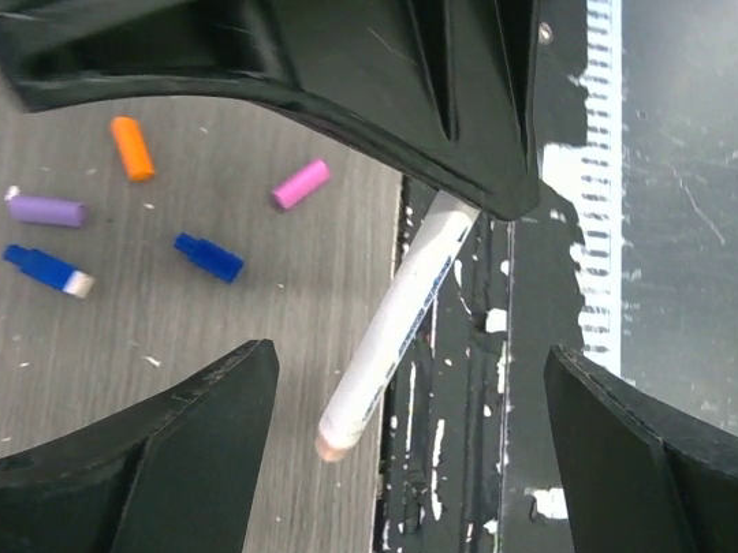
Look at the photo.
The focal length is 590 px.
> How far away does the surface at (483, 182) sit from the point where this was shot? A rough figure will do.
14 cm.
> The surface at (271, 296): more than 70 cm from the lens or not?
No.
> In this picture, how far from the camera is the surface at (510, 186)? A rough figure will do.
15 cm.
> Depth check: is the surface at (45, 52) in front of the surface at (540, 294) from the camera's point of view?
Yes.
